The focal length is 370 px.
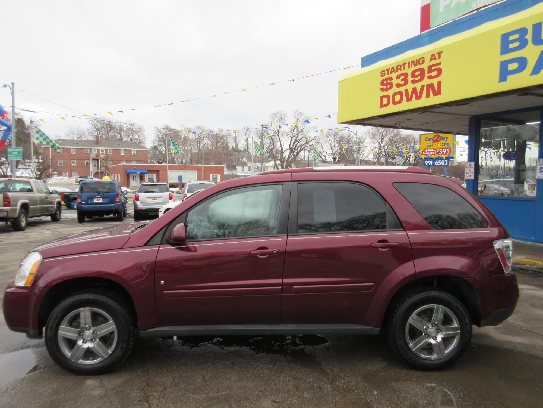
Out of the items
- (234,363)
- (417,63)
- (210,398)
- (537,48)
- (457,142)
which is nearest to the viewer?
(210,398)

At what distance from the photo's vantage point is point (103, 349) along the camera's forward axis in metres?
3.17

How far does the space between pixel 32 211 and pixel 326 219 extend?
1354cm

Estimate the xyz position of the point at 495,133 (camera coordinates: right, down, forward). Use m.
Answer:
(5.83, -1.84, 9.63)

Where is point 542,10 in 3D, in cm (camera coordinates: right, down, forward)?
(482, -343, 659)

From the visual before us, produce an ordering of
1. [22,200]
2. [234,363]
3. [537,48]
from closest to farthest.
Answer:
[234,363] < [537,48] < [22,200]

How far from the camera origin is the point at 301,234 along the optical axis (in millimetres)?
3238

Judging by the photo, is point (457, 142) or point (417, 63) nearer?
point (417, 63)

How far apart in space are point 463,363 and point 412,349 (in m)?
0.60

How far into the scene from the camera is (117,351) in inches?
125

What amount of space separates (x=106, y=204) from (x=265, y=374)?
13729 millimetres

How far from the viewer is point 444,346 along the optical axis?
3.26 m

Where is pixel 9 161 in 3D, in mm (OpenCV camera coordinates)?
(-25037, -4015, 35469)

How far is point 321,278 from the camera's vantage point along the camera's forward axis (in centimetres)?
317

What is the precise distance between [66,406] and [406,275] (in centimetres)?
284

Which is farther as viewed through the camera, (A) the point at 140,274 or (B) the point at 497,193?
(B) the point at 497,193

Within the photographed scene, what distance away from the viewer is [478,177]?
9.98m

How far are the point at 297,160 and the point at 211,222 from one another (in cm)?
6659

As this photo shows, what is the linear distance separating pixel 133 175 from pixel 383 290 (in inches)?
2646

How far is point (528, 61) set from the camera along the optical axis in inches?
266

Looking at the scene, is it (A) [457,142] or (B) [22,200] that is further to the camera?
(A) [457,142]

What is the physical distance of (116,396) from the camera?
2871mm

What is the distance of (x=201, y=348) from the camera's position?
12.2 ft
